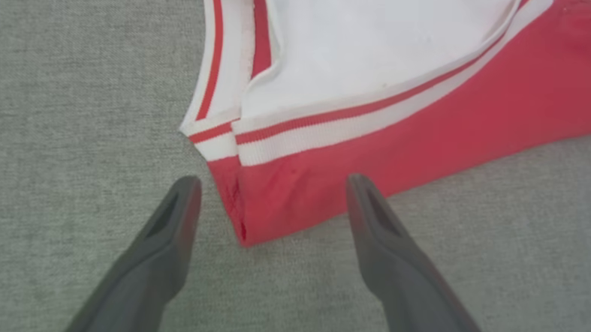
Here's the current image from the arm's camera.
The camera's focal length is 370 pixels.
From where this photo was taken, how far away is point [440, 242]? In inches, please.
6.0
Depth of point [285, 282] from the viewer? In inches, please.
5.4
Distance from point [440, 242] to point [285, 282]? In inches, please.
2.6
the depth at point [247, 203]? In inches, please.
5.3
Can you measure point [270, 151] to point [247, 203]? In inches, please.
0.8
